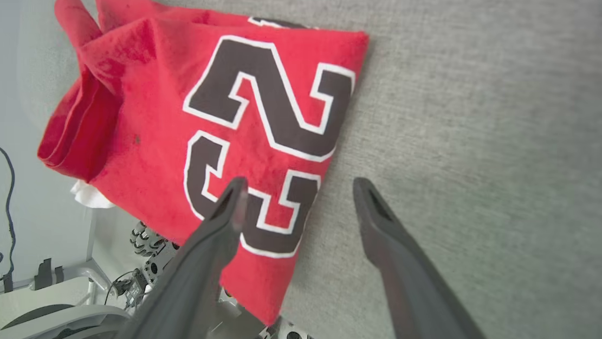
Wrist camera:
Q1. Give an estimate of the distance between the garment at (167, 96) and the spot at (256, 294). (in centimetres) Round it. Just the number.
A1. 12

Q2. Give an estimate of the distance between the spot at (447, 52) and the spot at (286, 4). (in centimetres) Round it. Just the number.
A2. 8

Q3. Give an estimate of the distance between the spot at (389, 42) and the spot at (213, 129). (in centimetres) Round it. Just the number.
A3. 9

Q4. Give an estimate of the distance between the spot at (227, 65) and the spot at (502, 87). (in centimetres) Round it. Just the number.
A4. 12

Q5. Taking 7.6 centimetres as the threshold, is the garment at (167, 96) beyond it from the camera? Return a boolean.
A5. True

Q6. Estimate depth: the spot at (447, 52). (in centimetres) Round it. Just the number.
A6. 11

